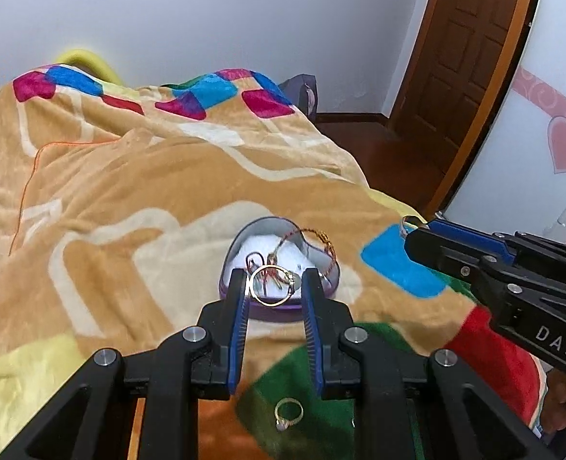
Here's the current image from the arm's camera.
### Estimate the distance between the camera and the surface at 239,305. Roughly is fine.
Estimated at 4 inches.

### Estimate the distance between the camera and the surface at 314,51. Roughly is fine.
Estimated at 59 inches.

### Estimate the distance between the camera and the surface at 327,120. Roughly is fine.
Estimated at 76 inches.

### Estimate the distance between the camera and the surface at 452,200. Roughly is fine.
Estimated at 47 inches.

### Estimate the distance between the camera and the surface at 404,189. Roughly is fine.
Estimated at 62 inches.

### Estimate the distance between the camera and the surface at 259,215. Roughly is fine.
Estimated at 13 inches.

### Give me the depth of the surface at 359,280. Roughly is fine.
The surface at 359,280 sits about 11 inches away.

